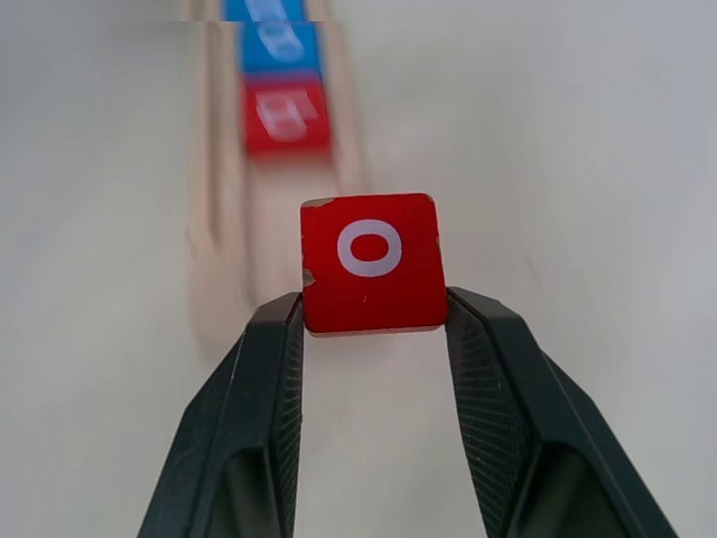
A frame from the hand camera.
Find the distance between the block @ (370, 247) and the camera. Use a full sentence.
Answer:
The block @ (370, 247) sits 10.2 centimeters from the camera.
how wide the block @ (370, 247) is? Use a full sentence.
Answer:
The span of the block @ (370, 247) from edge to edge is 3.1 centimeters.
